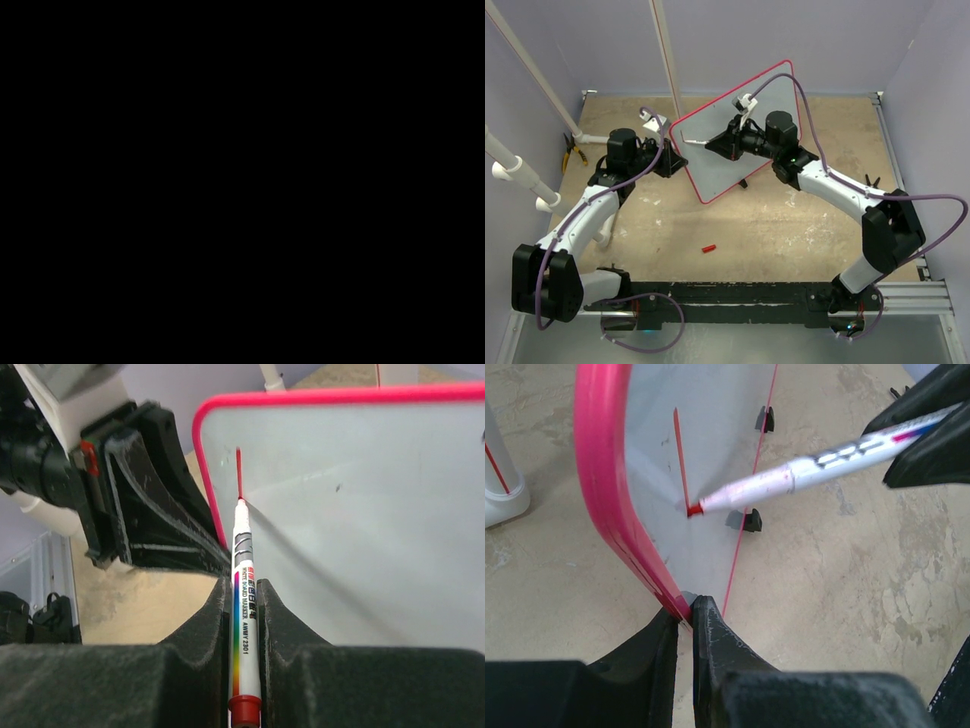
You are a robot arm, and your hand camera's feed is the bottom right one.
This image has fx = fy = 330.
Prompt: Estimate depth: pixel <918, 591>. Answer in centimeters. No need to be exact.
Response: 46 centimetres.

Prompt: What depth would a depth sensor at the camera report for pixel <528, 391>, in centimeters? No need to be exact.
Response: 33 centimetres.

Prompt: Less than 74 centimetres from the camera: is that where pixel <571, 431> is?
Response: Yep.

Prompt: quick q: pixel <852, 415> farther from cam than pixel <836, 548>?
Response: Yep.

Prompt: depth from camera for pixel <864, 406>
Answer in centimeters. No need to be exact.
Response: 54 centimetres.

